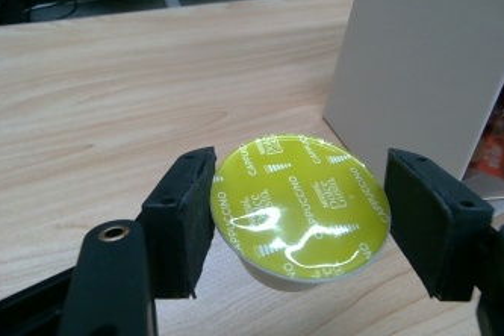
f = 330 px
How broad is the yellow foil lid? I need it in cm.
4.8 cm

Where along the depth axis is the yellow foil lid, counting from the camera? I need it in cm.
8.9 cm

